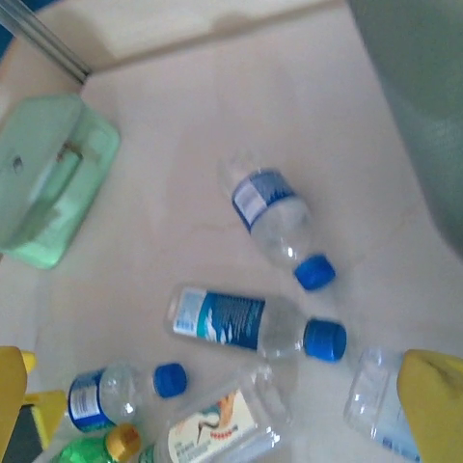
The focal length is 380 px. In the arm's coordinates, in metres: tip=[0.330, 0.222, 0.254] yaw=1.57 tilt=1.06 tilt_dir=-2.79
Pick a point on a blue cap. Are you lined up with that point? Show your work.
Blue cap: pixel (325, 338)
Spot straight below the gripper: (368, 409)
Gap right in the picture ≈ -0.023 m
Gap up in the picture ≈ 0.048 m
Picture right, in the arm's axes = (cos(yaw), sin(yaw)) = (cos(1.57), sin(1.57)) = (0.001, 1.000)
Picture up, in the arm's axes = (-sin(yaw), cos(yaw)) = (-1.000, 0.001)
Move = gap right * picture right + gap up * picture up = -0.023 * (0.001, 1.000) + 0.048 * (-1.000, 0.001) = (-0.048, -0.023) m
New position = tip + move = (0.330, 0.222) + (-0.048, -0.023) = (0.282, 0.199) m
Distance to move = sqrt((-0.048)^2 + (-0.023)^2) = 0.053 m
Lined up (within 0.02 m)? 0.053 >= 0.02, so no
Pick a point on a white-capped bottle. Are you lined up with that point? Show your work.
White-capped bottle: pixel (237, 422)
Spot straight below the gripper: (368, 409)
Gap right in the picture ≈ -0.088 m
Gap up in the picture ≈ -0.006 m
Picture right, in the arm's axes = (cos(yaw), sin(yaw)) = (cos(1.57), sin(1.57)) = (0.001, 1.000)
Picture up, in the arm's axes = (-sin(yaw), cos(yaw)) = (-1.000, 0.001)
Move = gap right * picture right + gap up * picture up = -0.088 * (0.001, 1.000) + (-0.006) * (-1.000, 0.001) = (0.006, -0.088) m
New position = tip + move = (0.330, 0.222) + (0.006, -0.088) = (0.336, 0.134) m
Distance to move = sqrt(0.006^2 + (-0.088)^2) = 0.088 m
Lined up (within 0.02 m)? 0.088 >= 0.02, so no
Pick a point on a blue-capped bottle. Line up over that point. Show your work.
Blue-capped bottle: pixel (276, 216)
Spot straight below the gripper: (368, 409)
Gap right in the picture ≈ -0.047 m
Gap up in the picture ≈ 0.150 m
Picture right, in the arm's axes = (cos(yaw), sin(yaw)) = (cos(1.57), sin(1.57)) = (0.001, 1.000)
Picture up, in the arm's axes = (-sin(yaw), cos(yaw)) = (-1.000, 0.001)
Move = gap right * picture right + gap up * picture up = -0.047 * (0.001, 1.000) + 0.150 * (-1.000, 0.001) = (-0.150, -0.047) m
New position = tip + move = (0.330, 0.222) + (-0.150, -0.047) = (0.180, 0.175) m
Distance to move = sqrt((-0.150)^2 + (-0.047)^2) = 0.157 m
Lined up before moving (within 0.02 m)? 0.157 >= 0.02, so no
